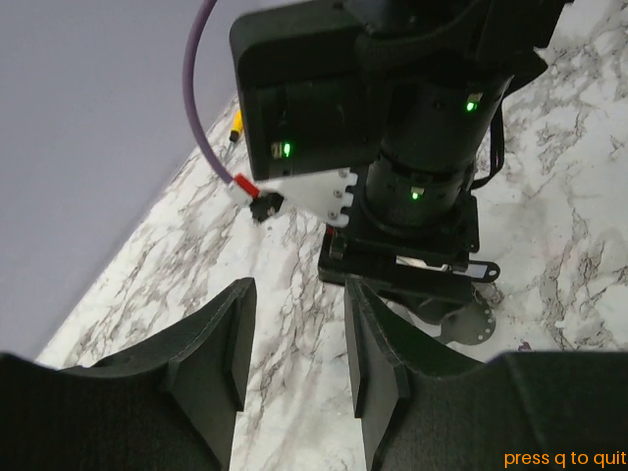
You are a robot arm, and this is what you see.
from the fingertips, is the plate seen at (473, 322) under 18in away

Yes.

